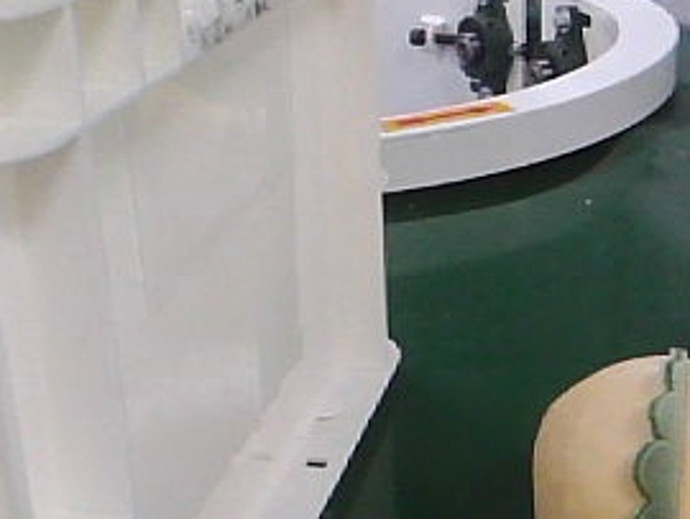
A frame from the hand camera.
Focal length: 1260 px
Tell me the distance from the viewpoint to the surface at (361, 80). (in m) 0.447 m
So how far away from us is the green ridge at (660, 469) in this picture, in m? 0.334 m
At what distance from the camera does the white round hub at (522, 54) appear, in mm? 1122 mm
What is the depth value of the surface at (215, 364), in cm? 37.2 cm
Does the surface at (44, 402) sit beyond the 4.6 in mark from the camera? yes
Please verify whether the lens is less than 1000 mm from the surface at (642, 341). yes
